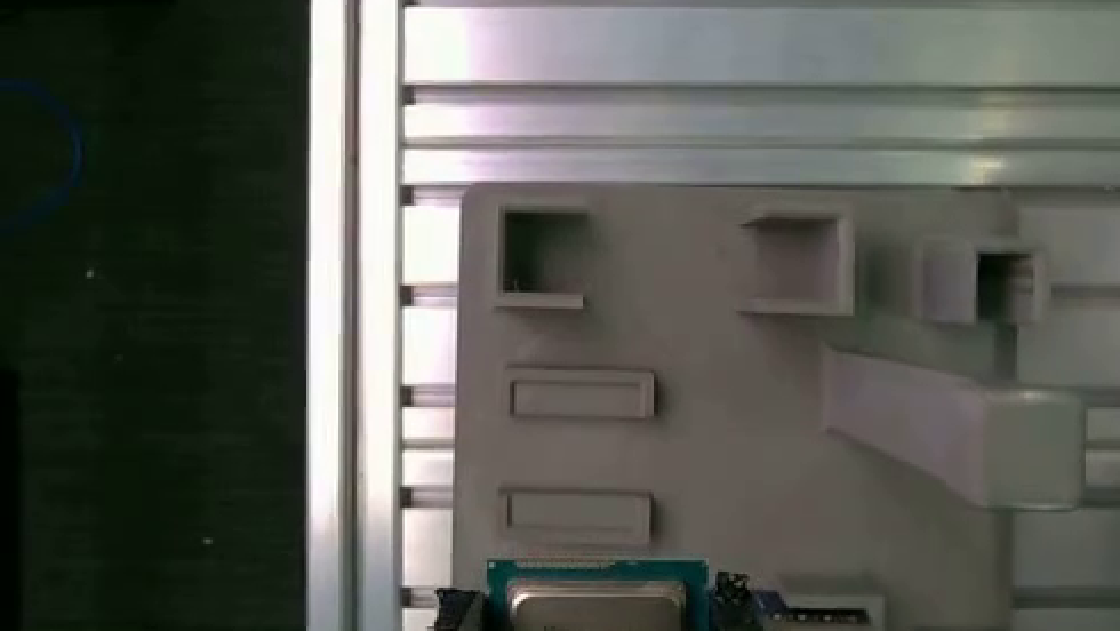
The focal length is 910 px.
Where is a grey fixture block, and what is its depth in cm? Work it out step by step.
Location: (1004, 444)
Edges: (942, 483), (962, 377)
Apparent span = sqrt((962 - 942)^2 + (483 - 377)^2) = 108 px
True span: about 2.7 cm
Distance = focal length * true span / apparent span = 910 * 2.7 / 108 = 22.8 cm
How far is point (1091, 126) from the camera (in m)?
0.357
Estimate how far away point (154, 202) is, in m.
1.208
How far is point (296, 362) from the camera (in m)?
1.196
